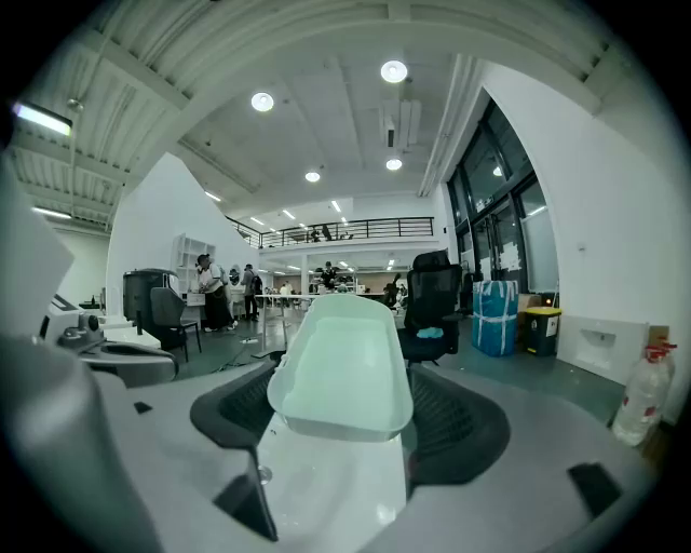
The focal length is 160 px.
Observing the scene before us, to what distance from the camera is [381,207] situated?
5.999m

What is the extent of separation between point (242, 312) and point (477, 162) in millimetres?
7088

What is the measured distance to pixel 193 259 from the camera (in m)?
2.583

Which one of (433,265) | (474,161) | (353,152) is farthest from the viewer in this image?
(353,152)

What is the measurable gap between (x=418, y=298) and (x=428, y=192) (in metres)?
5.909

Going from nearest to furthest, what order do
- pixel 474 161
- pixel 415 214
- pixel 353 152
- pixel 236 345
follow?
pixel 236 345 → pixel 474 161 → pixel 353 152 → pixel 415 214

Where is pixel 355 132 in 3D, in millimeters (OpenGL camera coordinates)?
(300, 4285, -3727)

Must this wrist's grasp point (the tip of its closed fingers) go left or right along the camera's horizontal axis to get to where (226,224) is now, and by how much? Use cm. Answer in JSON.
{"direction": "left", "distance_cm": 301.8}

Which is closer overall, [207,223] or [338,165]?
[207,223]

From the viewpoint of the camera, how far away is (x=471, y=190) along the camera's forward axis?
334.0 centimetres

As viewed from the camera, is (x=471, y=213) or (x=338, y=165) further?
(x=338, y=165)

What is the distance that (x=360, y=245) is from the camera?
222.80 inches

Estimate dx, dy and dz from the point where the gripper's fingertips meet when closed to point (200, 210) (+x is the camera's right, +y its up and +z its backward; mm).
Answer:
(-3130, 1590, -2563)

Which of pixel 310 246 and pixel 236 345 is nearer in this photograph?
pixel 236 345

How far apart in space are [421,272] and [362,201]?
5.754m

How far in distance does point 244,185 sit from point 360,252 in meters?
5.471

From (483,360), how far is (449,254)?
12.720 feet

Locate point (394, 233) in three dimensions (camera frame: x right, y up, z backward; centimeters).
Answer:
(184.6, 176.7, -583.1)

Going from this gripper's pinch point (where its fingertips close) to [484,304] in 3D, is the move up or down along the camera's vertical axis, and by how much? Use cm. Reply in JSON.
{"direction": "down", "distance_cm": 22.2}

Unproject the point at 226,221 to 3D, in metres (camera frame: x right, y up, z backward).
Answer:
(-3.037, 1.509, -3.485)

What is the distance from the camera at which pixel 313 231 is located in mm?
6307

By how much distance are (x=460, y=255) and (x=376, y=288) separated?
4.061m

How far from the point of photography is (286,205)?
6.408 m

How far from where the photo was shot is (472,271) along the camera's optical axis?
3610 mm

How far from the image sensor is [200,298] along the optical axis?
2.422 m

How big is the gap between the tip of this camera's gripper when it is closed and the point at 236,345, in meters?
2.609

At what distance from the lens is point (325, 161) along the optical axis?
16.178 feet
